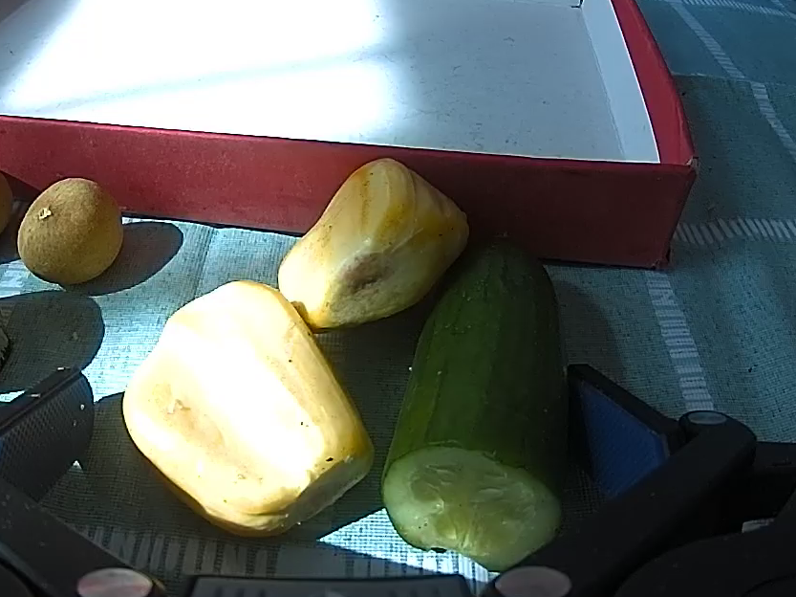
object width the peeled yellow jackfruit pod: 3.9 centimeters
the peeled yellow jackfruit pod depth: 12.8 centimeters
